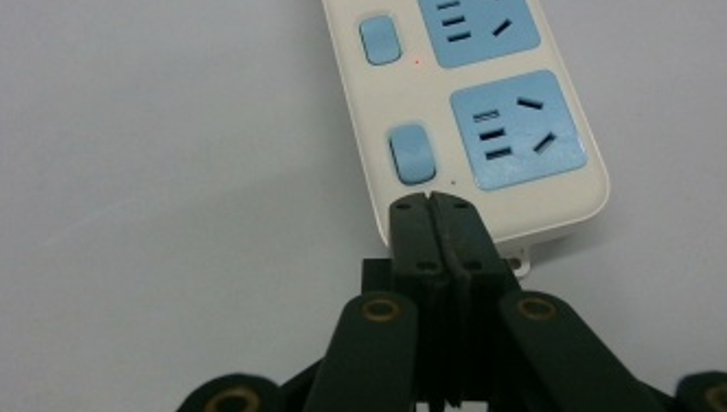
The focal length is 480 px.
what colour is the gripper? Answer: the gripper is black.
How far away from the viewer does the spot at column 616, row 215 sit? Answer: About 16.1cm
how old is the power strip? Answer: i can't tell how old the power strip is from a photo.
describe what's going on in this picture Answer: a gripper with its fingers closed is reaching in from the bottom of the view, right by the end of a power strip. the strip has sockets and rocker switches on it, and it's lying on a plain pale surface with nothing else around.
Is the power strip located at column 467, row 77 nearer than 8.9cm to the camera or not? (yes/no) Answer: No
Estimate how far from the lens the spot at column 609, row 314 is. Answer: About 15.3cm
